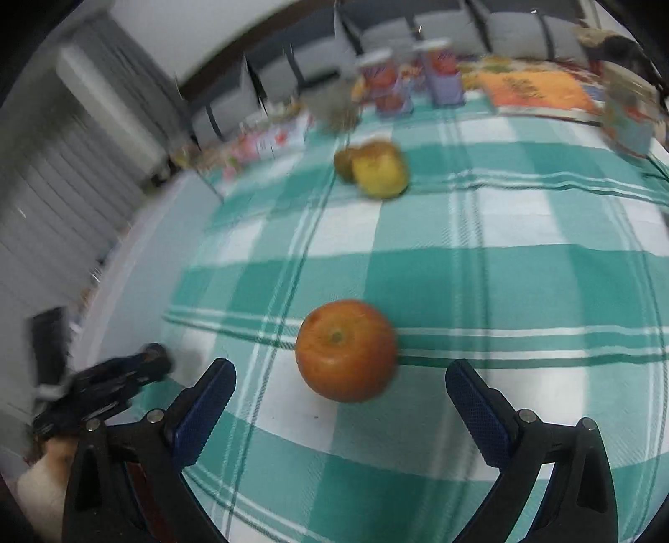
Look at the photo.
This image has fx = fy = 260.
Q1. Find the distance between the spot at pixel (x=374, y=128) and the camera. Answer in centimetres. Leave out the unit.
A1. 36.6

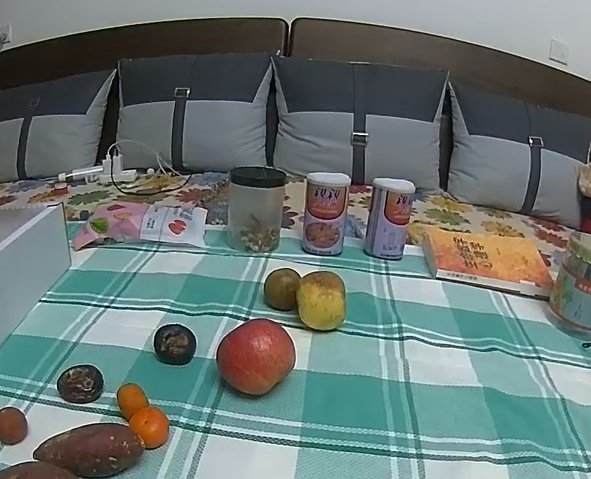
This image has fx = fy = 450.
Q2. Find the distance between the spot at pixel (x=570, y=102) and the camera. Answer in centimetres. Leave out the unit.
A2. 149.9

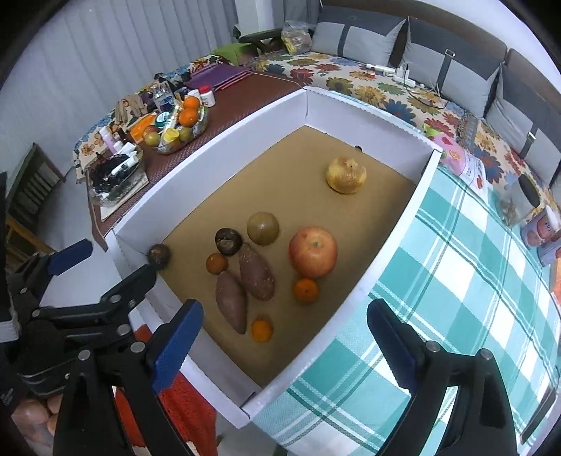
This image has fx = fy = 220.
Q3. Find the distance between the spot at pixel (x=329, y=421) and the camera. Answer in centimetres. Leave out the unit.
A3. 20.9

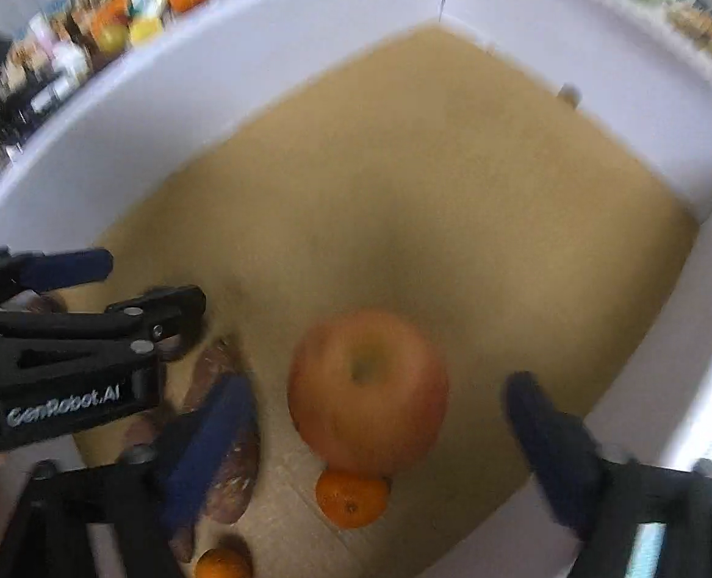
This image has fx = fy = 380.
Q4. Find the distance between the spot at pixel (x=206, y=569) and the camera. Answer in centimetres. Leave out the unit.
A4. 13.9

